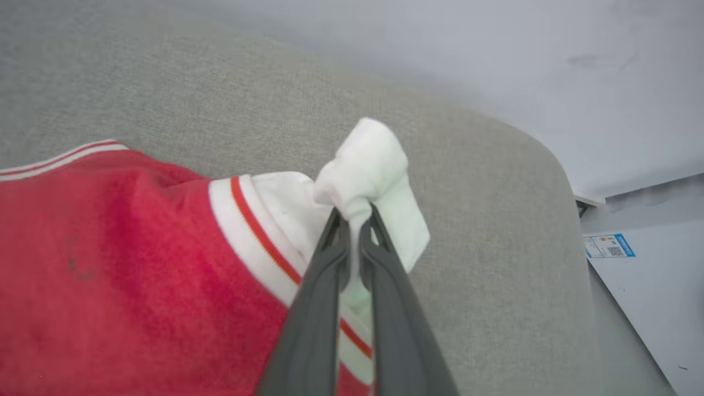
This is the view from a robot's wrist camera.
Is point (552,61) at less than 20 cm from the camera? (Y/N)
N

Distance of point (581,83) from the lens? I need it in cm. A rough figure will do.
~39 cm

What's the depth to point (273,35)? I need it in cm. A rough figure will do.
~38 cm

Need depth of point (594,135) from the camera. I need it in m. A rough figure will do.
~0.49 m

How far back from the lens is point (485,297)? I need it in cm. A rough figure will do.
~21 cm

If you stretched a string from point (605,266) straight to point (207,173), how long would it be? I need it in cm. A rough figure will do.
~95 cm

